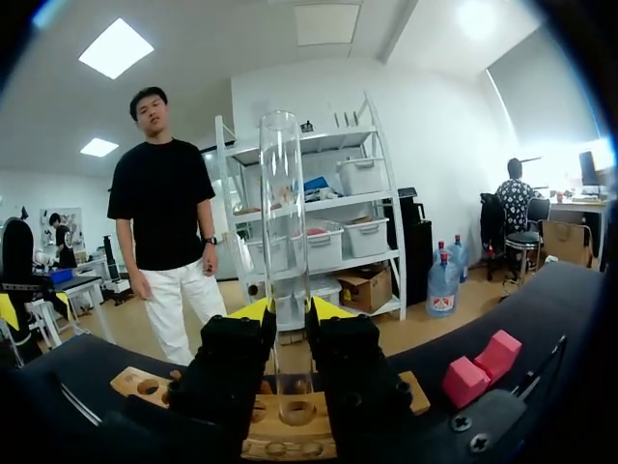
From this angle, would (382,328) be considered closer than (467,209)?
Yes

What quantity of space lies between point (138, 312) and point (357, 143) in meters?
3.38

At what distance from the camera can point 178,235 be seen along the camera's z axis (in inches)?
34.54

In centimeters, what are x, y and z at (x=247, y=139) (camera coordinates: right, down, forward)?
(-48.0, -83.3, 181.6)

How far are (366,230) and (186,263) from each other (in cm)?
107.8

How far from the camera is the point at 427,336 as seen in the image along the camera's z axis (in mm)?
1024

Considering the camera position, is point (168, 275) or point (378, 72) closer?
point (168, 275)

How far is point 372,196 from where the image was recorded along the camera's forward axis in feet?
4.17

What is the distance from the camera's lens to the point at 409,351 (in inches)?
7.79

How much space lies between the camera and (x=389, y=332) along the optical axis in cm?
123.1

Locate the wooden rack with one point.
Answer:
(290, 430)

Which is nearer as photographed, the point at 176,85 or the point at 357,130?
the point at 357,130

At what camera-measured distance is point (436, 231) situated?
1709 millimetres

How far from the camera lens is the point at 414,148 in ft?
5.43

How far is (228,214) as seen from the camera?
1325 mm

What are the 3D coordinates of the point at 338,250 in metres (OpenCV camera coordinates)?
(0.252, 0.154, 1.229)

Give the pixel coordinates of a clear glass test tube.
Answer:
(283, 222)

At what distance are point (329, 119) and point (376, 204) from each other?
35.70 inches

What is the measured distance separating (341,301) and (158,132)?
1634 millimetres
